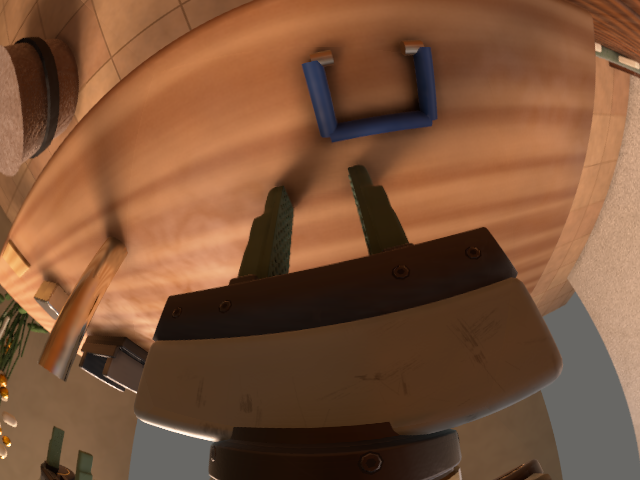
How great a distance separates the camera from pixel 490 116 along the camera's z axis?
4.50 inches

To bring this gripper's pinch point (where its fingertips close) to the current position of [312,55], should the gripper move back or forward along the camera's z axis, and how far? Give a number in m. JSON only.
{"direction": "back", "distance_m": 0.058}

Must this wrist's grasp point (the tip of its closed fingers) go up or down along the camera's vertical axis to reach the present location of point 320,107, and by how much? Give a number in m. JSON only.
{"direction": "up", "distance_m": 0.033}

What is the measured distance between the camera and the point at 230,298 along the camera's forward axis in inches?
2.73

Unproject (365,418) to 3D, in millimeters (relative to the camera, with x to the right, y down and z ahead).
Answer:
(8, 32, 36)

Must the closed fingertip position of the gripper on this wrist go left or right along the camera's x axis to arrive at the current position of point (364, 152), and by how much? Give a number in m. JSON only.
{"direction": "right", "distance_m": 0.026}

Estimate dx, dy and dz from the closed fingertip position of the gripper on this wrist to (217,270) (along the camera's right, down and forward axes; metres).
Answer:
(-0.087, 0.057, 0.046)

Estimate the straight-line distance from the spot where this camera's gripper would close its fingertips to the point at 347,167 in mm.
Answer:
22

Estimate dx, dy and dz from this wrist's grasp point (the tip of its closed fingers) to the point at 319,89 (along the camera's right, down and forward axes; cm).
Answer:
(0.0, -4.0, -4.8)

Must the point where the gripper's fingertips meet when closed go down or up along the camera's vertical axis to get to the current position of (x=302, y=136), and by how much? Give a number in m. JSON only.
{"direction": "up", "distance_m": 0.026}

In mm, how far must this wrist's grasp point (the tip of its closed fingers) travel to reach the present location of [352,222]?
34

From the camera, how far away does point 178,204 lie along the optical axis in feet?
0.495

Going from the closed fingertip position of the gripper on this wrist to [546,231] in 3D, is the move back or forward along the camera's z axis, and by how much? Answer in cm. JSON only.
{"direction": "forward", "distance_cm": 2.9}

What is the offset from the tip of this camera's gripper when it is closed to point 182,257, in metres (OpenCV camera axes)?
(-0.115, 0.046, 0.035)

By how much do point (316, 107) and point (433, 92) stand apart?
0.201ft

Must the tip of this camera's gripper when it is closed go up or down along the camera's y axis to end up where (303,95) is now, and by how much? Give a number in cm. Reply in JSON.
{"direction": "up", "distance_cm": 4.3}

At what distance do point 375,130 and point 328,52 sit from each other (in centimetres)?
4.7

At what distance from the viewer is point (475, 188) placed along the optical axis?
0.149 m

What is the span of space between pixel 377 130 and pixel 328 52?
0.047m

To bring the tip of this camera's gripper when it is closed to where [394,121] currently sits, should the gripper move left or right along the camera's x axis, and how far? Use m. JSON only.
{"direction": "right", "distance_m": 0.039}
